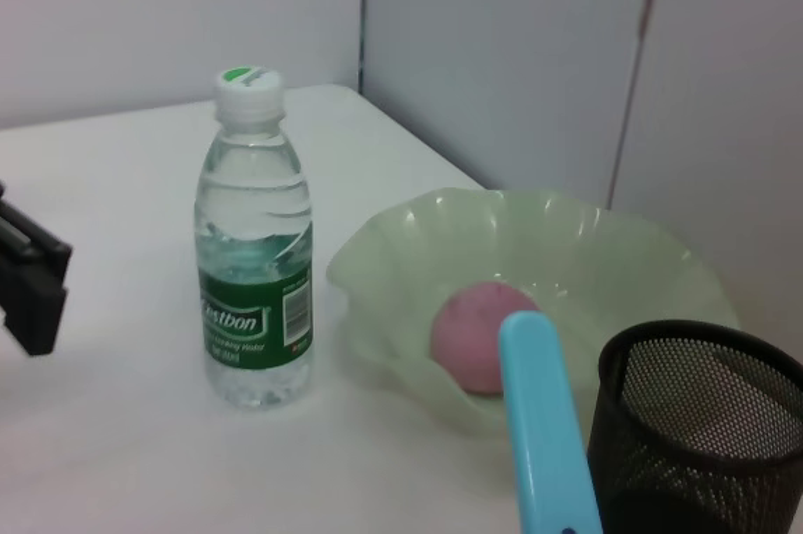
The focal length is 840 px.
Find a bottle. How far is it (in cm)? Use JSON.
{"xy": [255, 248], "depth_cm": 40.8}
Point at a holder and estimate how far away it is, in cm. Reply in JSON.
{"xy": [698, 421], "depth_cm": 36.2}
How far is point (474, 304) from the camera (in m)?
0.456
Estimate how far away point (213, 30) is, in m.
0.821
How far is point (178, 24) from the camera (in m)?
0.804
